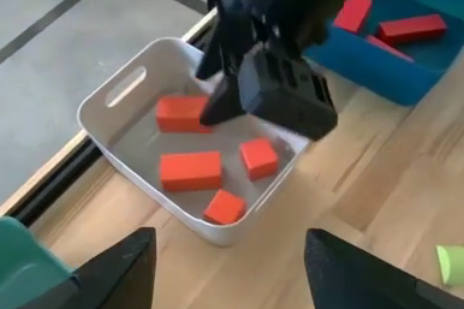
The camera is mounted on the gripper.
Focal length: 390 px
Planning a pinch grasp: is the small red cube at 256,150 narrower than the 1.9 inches finger gap? Return a boolean.
Answer:
True
What is the depth value of the small rounded yellow-green block at 462,262 (inches)?
Answer:
13.3 inches
From this vantage point, how far off is the small red cube at 256,150 (inches)?
Answer:
15.4 inches
